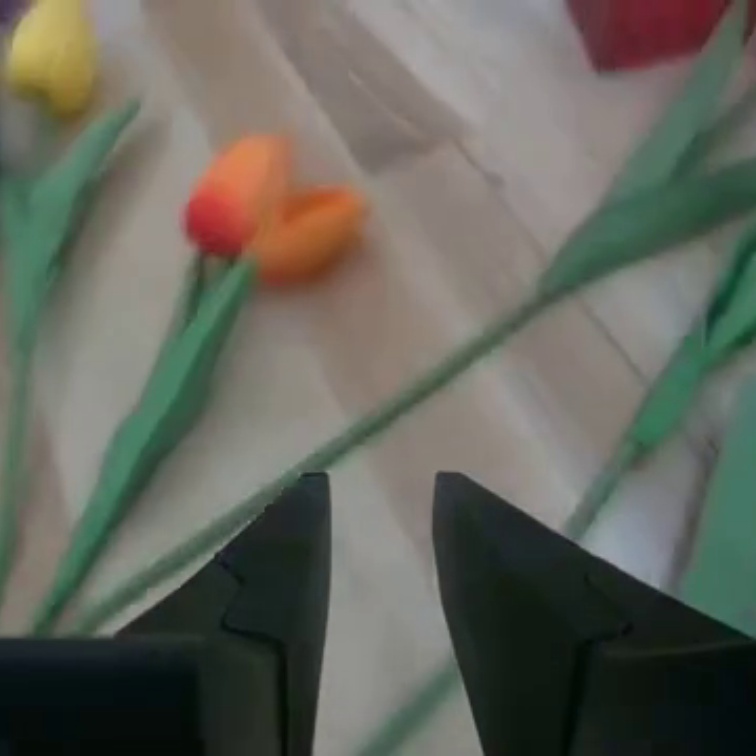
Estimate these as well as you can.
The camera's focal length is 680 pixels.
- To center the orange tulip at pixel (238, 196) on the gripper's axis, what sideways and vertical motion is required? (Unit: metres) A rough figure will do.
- 0.03 metres to the left, 0.04 metres up.
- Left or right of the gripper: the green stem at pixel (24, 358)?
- Left.
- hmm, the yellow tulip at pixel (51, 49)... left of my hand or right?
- Left.
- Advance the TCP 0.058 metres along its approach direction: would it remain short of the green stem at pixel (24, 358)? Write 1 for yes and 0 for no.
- 1
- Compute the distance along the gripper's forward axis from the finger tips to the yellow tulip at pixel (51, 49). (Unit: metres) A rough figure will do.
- About 0.19 metres.
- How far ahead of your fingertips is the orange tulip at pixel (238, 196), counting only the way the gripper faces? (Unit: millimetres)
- About 114 millimetres.
